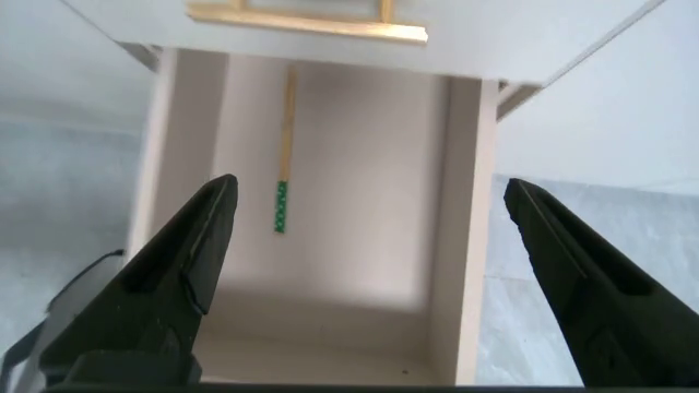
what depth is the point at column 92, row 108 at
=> ~52.4 cm
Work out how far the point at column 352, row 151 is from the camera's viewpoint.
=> ~47.1 cm
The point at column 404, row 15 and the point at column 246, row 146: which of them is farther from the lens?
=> The point at column 246, row 146
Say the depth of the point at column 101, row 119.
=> ~58.0 cm
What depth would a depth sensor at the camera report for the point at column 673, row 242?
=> ~79.4 cm
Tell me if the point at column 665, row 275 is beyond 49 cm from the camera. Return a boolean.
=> True
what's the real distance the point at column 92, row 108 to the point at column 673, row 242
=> ~116.6 cm
